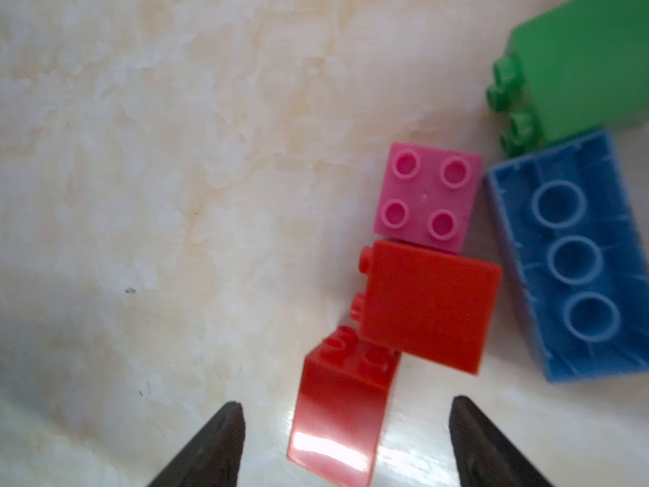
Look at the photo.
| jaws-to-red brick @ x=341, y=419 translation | Left by 2 mm / down by 8 mm / forward by 4 mm. |
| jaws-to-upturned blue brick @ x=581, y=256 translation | Right by 69 mm / up by 48 mm / forward by 15 mm. |
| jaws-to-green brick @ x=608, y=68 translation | Right by 66 mm / up by 93 mm / forward by 23 mm. |
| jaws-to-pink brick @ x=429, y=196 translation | Right by 27 mm / up by 59 mm / forward by 34 mm. |
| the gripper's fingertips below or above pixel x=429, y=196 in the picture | Below. |
